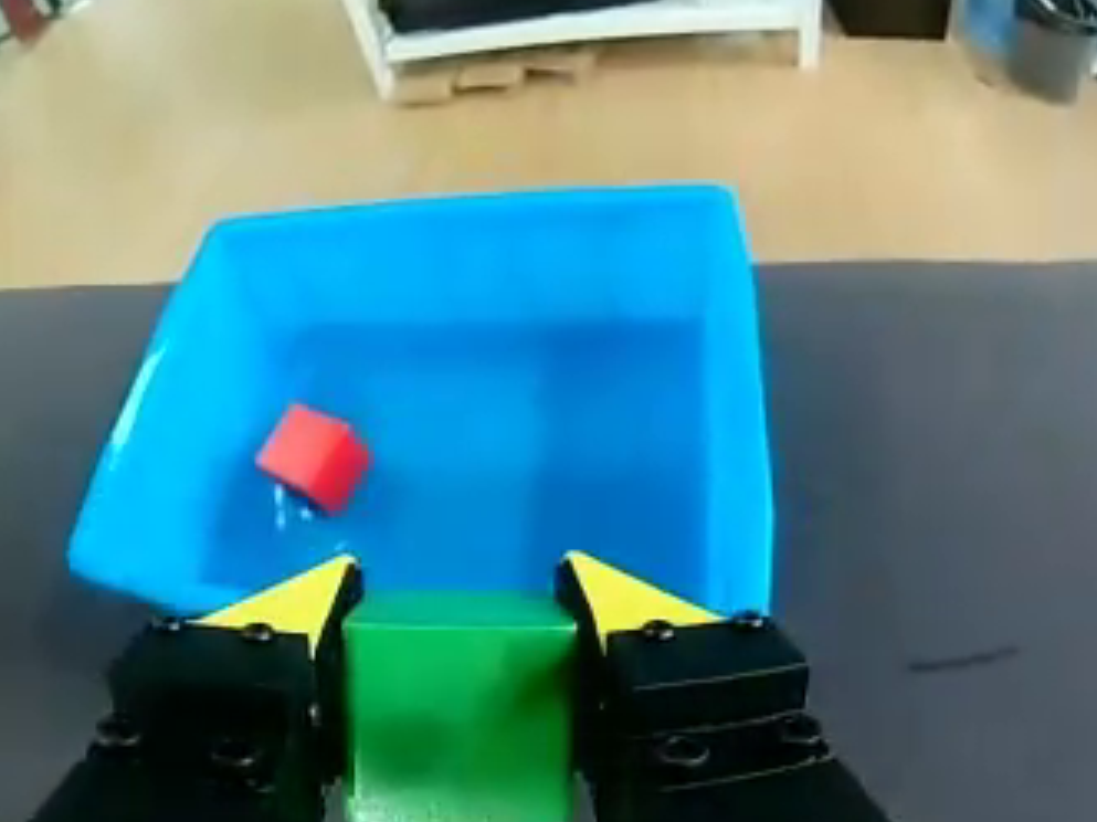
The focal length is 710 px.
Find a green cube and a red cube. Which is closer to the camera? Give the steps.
Green cube: pixel (459, 710), depth: about 8.7 cm
Red cube: pixel (313, 455), depth: about 26.1 cm
Compare the depths: 8.7 < 26.1
Closer to the camera: green cube
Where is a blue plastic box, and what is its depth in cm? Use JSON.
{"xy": [425, 223], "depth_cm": 27.7}
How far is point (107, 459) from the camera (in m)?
0.23
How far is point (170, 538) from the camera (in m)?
0.26
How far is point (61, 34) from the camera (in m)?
3.01
